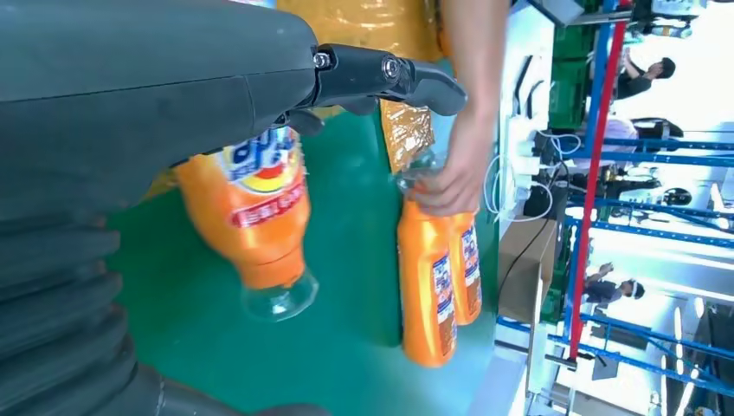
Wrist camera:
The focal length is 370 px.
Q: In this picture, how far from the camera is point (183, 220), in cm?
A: Looks like 26 centimeters.
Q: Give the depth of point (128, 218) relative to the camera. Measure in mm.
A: 232 millimeters, roughly.
